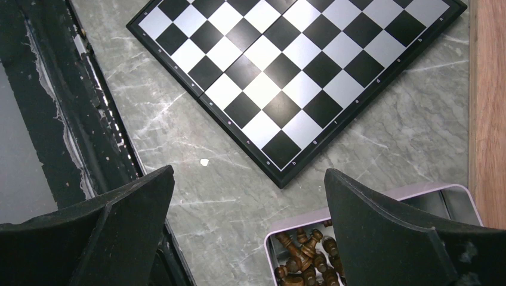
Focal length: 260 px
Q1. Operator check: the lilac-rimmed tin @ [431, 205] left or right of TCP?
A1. Right

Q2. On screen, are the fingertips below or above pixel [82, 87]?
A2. Below

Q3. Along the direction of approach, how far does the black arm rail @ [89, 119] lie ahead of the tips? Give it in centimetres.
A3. ~15.7 cm

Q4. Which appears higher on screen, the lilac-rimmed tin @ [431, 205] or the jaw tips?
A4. The jaw tips

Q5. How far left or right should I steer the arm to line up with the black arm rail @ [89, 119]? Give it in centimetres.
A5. Left: 21.6 cm

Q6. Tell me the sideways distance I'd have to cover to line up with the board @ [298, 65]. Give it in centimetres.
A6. Right: 5.0 cm

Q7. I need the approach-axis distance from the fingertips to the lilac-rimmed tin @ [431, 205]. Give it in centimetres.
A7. ~4.1 cm

